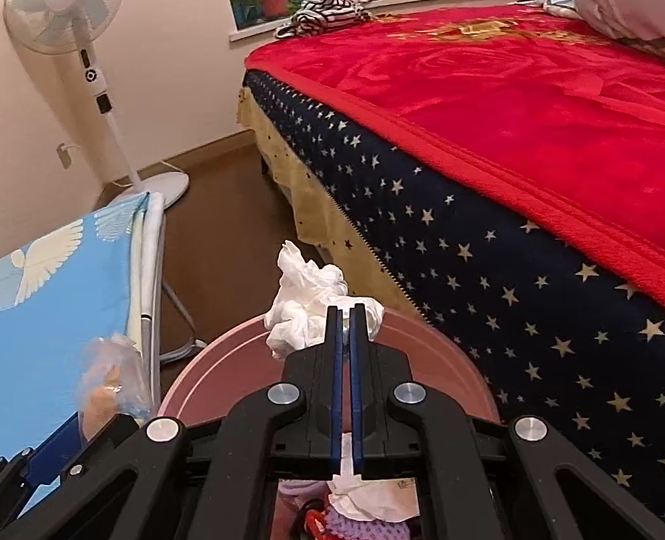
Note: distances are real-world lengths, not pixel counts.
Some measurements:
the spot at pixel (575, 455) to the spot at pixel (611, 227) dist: 124 mm
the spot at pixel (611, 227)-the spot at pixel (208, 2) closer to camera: the spot at pixel (611, 227)
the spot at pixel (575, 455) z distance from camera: 59 mm
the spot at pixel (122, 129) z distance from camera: 1375 mm
